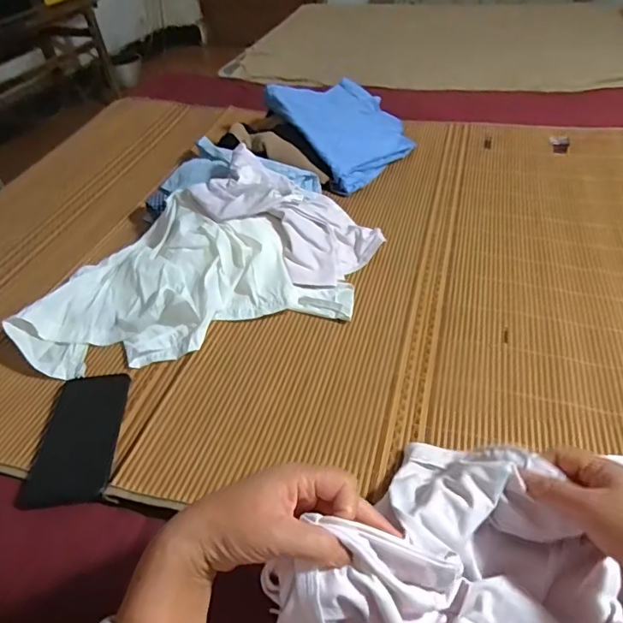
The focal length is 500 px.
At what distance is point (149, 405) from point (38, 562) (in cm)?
18.0

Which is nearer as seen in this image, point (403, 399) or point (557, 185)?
point (403, 399)

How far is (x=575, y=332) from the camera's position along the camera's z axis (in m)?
0.641

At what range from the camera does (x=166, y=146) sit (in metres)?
1.092

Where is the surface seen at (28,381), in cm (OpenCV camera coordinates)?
(-34.0, 8.4, 60.3)

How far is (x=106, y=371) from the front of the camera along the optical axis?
61.5cm

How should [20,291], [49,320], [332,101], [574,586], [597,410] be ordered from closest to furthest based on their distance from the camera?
[574,586] → [597,410] → [49,320] → [20,291] → [332,101]

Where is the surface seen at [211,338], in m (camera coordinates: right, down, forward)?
(-0.128, 0.035, 0.644)

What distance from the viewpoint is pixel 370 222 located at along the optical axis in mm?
853

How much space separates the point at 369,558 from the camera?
0.343 meters

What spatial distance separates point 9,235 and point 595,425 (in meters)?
0.885

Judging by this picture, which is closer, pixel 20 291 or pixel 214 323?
pixel 214 323

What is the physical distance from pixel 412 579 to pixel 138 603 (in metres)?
0.194

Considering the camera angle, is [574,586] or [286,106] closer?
[574,586]

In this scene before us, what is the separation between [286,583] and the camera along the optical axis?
1.155 ft

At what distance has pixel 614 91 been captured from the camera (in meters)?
1.187

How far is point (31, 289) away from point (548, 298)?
76.0cm

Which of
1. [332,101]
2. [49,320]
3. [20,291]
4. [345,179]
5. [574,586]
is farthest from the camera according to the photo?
[332,101]

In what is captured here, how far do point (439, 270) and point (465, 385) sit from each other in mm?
218

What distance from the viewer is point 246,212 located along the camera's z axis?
28.70 inches

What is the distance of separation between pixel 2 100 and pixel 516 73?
1.900m

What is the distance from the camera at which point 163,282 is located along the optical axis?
694 mm

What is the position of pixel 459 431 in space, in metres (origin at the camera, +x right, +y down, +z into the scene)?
(0.158, 0.129, 0.538)
